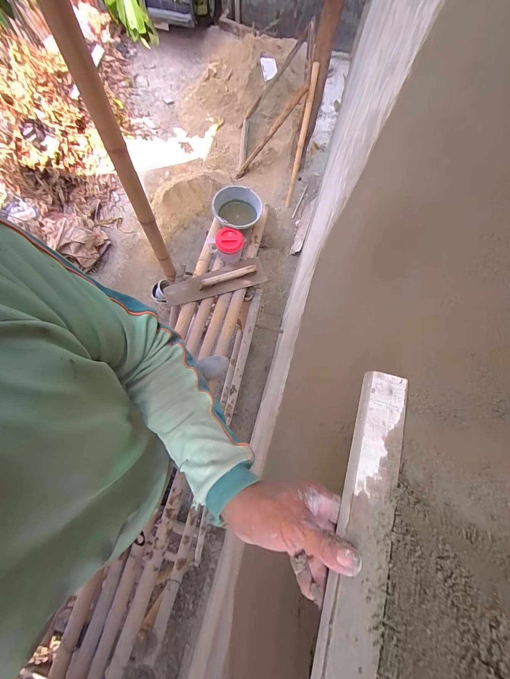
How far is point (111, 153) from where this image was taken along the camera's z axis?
2.737ft

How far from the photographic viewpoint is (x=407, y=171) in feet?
3.679

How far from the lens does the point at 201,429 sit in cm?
32.1

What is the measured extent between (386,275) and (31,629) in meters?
1.725

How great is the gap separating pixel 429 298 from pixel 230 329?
1.065m

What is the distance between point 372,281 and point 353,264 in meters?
0.155

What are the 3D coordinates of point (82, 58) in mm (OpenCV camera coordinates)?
(-376, -616, 625)

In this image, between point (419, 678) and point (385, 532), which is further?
point (385, 532)

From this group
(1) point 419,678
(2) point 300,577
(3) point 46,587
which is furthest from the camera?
(2) point 300,577

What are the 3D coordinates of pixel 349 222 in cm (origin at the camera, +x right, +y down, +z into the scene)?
(48.9, -60.7, 147.5)

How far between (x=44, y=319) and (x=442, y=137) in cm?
128.1

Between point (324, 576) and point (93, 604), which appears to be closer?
point (324, 576)

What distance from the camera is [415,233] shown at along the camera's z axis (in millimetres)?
1338

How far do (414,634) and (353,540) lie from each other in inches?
2.71

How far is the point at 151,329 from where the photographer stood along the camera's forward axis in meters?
0.343

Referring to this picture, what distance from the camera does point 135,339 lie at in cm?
32.4

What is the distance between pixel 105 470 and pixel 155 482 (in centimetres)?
20.3

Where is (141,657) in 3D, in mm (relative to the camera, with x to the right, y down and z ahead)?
(-473, 1321, 1186)

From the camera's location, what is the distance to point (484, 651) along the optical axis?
0.530 feet

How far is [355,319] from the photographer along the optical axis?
184.1cm

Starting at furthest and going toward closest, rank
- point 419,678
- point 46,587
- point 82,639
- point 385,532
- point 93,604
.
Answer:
1. point 93,604
2. point 82,639
3. point 385,532
4. point 46,587
5. point 419,678

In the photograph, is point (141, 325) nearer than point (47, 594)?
No

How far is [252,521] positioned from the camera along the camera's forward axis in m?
0.275
